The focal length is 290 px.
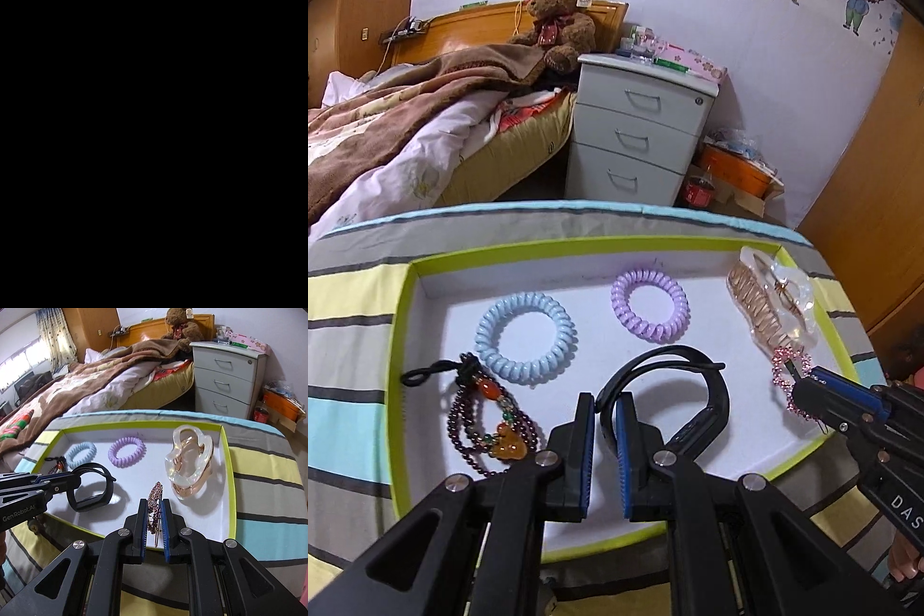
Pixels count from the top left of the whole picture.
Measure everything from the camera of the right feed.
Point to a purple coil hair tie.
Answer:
(649,306)

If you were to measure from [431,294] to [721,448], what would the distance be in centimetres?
19.2

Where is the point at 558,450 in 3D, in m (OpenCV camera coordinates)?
(-0.019, 0.046, 0.085)

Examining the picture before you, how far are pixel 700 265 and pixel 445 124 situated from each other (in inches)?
21.55

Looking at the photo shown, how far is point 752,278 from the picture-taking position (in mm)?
187

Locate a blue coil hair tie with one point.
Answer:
(526, 344)

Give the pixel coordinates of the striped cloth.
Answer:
(324, 417)

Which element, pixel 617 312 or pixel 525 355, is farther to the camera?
pixel 617 312

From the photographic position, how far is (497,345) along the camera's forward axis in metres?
0.148

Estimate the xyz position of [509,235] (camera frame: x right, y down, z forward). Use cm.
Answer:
(-7.9, -5.5, 20.3)

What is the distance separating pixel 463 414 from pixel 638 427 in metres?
0.083

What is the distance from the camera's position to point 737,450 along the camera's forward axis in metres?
0.142

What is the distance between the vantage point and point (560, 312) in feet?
0.530

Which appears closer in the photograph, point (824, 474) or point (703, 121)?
point (824, 474)

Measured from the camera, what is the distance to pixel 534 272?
169 millimetres

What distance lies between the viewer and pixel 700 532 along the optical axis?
0.162ft

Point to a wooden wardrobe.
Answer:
[902, 190]

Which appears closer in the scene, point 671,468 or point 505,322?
point 671,468

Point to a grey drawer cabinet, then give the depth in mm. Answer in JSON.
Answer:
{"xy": [632, 138], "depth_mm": 776}

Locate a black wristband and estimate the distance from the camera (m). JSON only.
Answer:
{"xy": [684, 407], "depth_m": 0.151}

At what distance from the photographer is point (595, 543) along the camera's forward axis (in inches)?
3.18

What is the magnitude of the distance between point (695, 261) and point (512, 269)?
0.127 m

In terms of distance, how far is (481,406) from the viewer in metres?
0.127
